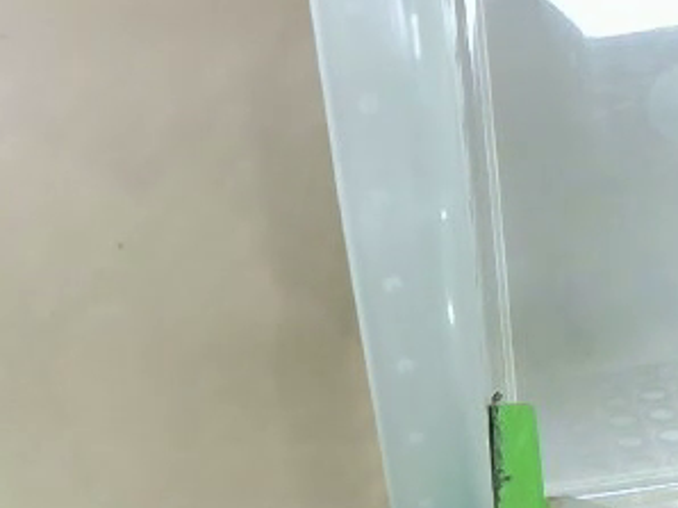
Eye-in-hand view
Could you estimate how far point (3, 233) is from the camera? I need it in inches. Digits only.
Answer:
7.0
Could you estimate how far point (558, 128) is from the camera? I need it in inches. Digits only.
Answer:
6.5
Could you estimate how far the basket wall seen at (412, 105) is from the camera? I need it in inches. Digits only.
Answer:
3.2
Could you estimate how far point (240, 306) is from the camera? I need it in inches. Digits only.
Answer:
7.1
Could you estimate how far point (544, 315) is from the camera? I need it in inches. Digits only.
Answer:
7.1
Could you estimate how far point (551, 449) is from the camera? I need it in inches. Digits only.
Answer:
7.6
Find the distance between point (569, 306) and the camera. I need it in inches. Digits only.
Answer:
7.1
